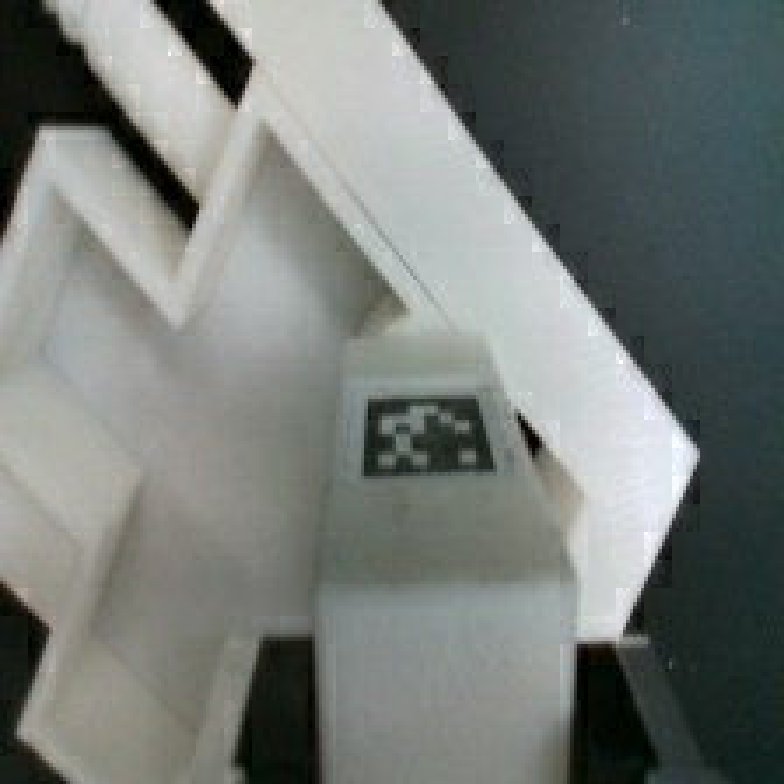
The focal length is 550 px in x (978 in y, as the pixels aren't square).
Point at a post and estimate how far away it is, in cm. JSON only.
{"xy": [428, 526], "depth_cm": 7.1}
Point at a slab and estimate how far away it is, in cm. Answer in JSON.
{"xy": [141, 334], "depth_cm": 14.4}
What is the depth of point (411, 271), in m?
0.119
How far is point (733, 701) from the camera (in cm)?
17.3
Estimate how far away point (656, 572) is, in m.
0.165
